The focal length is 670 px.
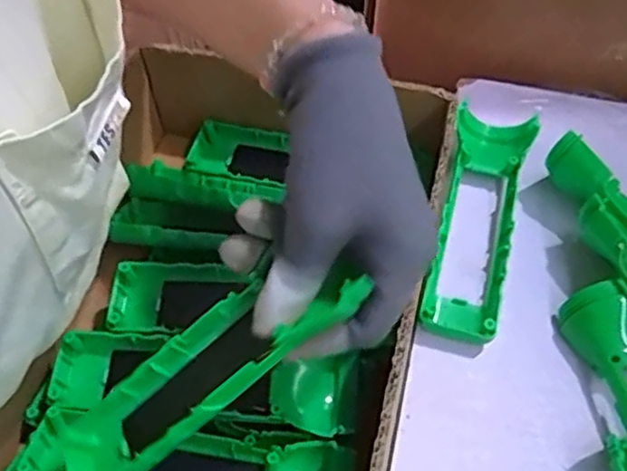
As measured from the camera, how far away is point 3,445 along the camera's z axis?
0.354 meters

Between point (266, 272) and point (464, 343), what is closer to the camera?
point (266, 272)

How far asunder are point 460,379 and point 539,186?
0.147m

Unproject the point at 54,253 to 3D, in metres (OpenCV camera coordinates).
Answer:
(-0.105, 0.007, 0.270)

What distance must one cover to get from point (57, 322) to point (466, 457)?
0.211 metres

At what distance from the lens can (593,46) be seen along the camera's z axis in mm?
507

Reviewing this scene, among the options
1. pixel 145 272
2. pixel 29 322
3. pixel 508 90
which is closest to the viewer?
pixel 29 322

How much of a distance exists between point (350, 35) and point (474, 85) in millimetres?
229

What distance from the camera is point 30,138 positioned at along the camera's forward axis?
224 millimetres

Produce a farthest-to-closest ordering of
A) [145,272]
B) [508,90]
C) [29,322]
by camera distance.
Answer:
1. [508,90]
2. [145,272]
3. [29,322]

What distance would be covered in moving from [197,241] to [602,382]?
0.795 ft

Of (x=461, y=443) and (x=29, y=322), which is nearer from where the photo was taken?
(x=29, y=322)

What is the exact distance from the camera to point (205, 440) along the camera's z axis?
346 millimetres

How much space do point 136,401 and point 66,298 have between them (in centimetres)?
5.9

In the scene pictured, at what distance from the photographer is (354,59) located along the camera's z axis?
0.281 m

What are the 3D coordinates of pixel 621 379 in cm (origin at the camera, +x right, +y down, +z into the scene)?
(15.8, 7.4, 34.3)

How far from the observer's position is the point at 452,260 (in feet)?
1.321

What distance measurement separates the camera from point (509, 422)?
35.0 centimetres

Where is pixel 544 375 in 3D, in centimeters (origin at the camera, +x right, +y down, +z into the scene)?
(12.6, 7.7, 36.6)

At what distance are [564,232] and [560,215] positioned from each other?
0.039ft

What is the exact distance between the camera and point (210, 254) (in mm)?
414

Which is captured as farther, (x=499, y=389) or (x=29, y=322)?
(x=499, y=389)

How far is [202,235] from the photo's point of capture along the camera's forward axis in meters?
0.403
